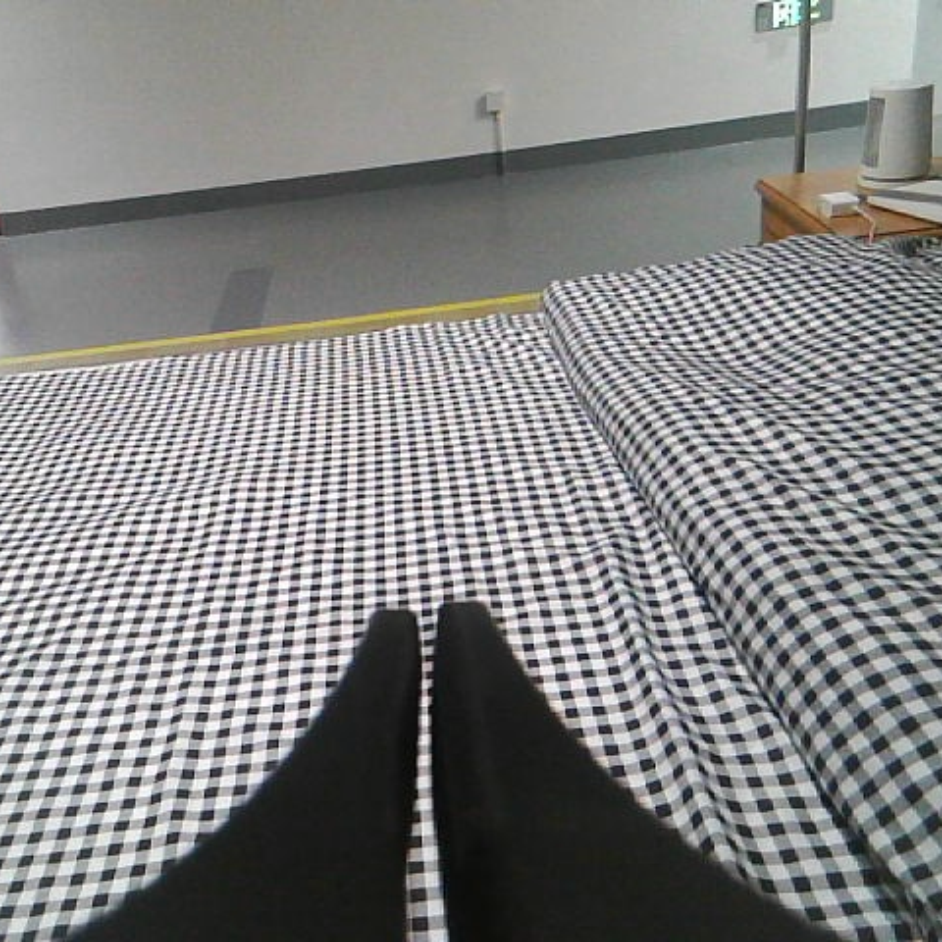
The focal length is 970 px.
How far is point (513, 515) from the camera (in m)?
0.980
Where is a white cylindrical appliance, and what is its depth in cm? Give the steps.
Location: (901, 106)
Edges: (895, 180), (898, 82)
Size in pixels = √((898 − 895)² + (180 − 82)²) = 98 px
Real size ≈ 17.4 cm
Depth = focal length × real size ÷ size in pixels = 970 × 17.4 ÷ 98 = 172.2 cm
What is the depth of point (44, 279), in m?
3.792
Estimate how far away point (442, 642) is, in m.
0.105
